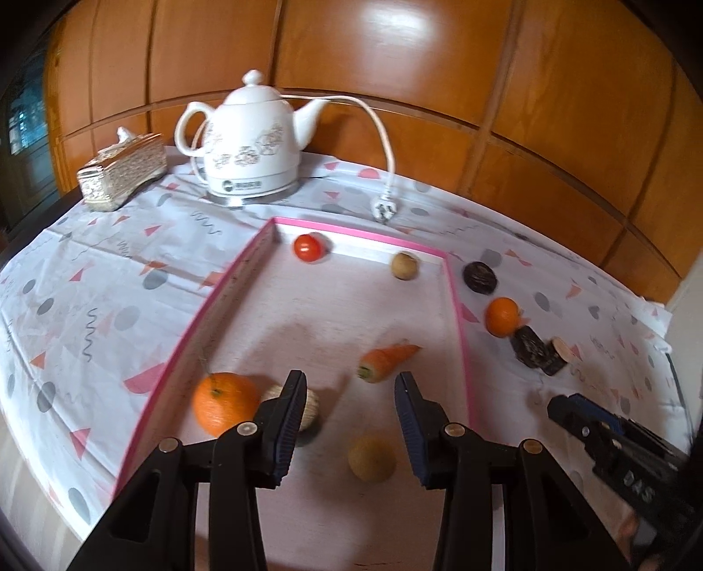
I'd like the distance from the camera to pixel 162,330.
It's about 7.4 in away.
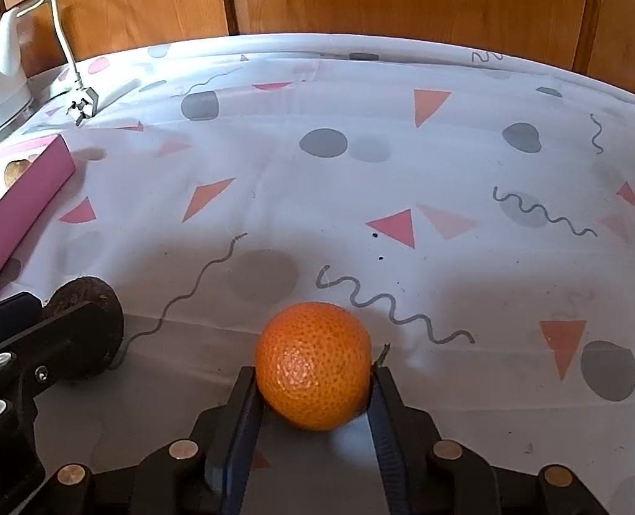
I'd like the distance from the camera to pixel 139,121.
It's about 10.5 in away.
